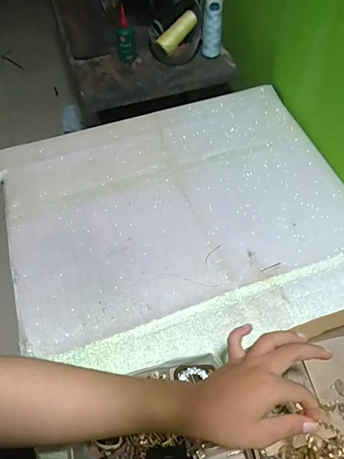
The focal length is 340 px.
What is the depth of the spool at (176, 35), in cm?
78.3
